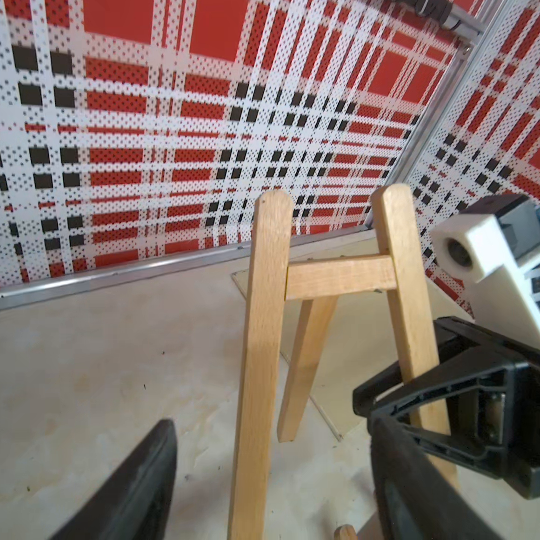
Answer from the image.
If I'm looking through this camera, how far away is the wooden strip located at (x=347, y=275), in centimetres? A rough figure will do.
About 17 cm
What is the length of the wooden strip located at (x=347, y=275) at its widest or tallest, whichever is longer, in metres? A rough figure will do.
About 0.06 m
